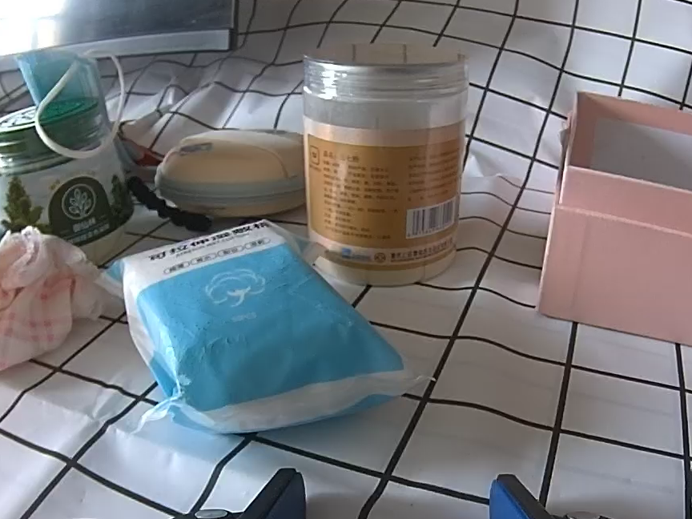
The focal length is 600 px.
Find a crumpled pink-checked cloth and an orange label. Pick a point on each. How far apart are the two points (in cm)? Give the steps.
Crumpled pink-checked cloth: at (22, 299), depth ≈ 21.4 cm
Orange label: at (386, 163), depth ≈ 24.6 cm
Difference across the image ≈ 16.1 cm
Depth difference = 24.6 − 21.4 = 3.2 cm
Straight-line distance = √(difference across the image² + depth difference²) = √(16.1² + 3.2²) = 16.4 cm
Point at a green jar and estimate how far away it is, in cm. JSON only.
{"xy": [58, 191], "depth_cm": 25.8}
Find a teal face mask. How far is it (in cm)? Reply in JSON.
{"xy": [62, 87], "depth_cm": 25.0}
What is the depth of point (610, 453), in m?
0.193
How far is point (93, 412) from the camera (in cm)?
20.0
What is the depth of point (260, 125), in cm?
43.1
